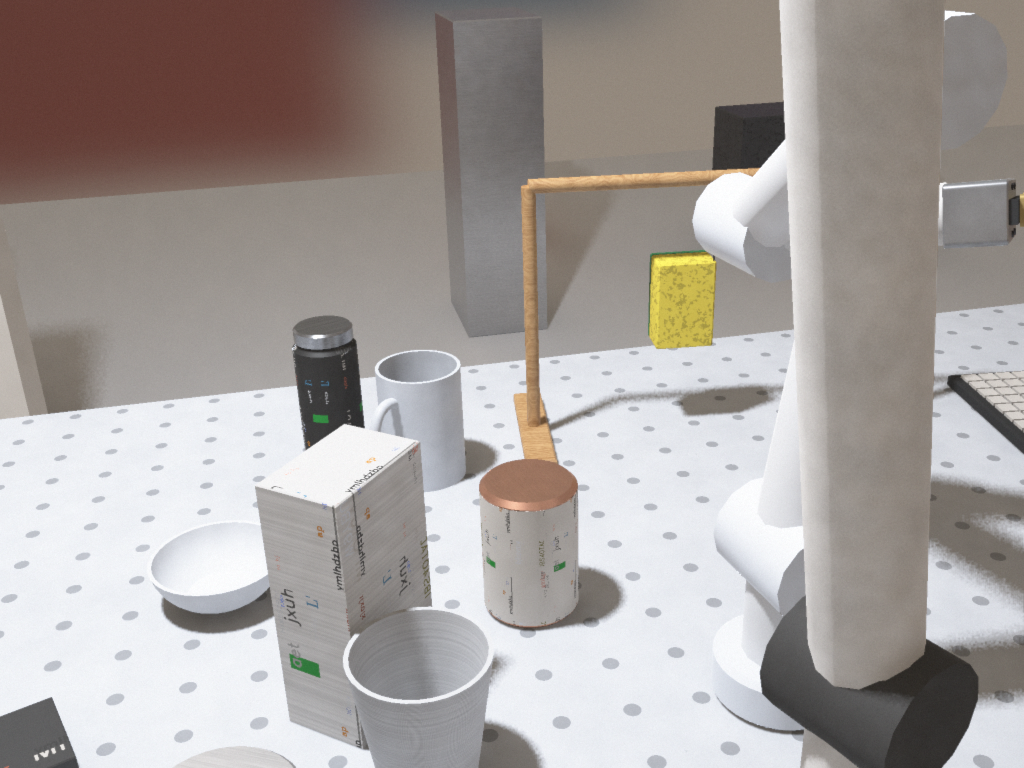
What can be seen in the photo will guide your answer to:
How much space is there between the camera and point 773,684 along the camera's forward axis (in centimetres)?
49.7

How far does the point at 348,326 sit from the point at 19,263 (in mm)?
3512

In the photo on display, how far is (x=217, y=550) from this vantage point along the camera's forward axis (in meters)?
0.884

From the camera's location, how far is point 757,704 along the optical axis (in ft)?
2.266

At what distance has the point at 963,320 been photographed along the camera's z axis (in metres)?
1.352

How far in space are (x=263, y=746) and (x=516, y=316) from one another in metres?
2.538

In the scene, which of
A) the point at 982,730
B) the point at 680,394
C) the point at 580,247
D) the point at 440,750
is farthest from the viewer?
the point at 580,247

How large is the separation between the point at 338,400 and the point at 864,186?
2.311 feet

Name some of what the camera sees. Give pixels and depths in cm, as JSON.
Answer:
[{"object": "cup", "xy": [419, 671], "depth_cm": 68.6}, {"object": "sponge", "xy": [681, 299], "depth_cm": 104.5}]

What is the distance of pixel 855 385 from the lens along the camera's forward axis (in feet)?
1.262

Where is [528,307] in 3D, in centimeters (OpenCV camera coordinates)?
(1.6, -7.5, 103.2)

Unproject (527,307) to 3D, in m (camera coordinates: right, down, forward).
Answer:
(0.015, -0.075, 1.032)

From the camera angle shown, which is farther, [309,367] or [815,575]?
[309,367]

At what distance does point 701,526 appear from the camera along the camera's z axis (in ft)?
3.039

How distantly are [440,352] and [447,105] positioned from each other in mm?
2202

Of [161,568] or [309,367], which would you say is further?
[309,367]

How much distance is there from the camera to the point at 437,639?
2.228 feet

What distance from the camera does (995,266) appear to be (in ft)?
11.966
